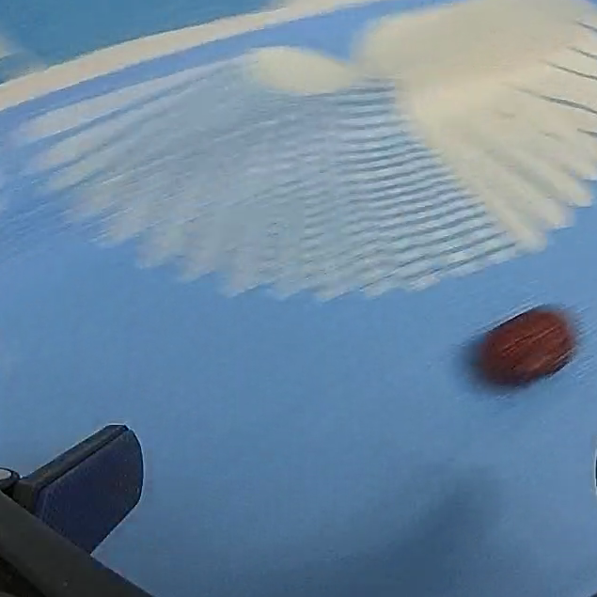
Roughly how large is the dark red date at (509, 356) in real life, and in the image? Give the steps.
True span ≈ 3.6 cm
Edge pixels: (472, 375), (573, 325)
Apparent span = √((573 − 472)² + (375 − 325)²) = 113 px
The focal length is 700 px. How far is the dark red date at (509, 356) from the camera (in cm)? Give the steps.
Depth = focal length × true span / apparent span = 700 × 3.6 / 113 = 22.3 cm
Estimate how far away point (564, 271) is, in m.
0.244
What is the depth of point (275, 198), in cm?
26.0
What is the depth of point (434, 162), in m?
0.272
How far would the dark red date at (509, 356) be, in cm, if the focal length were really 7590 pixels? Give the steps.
Depth = focal length × true span / apparent span = 7590 × 3.6 / 113 = 241.8 cm
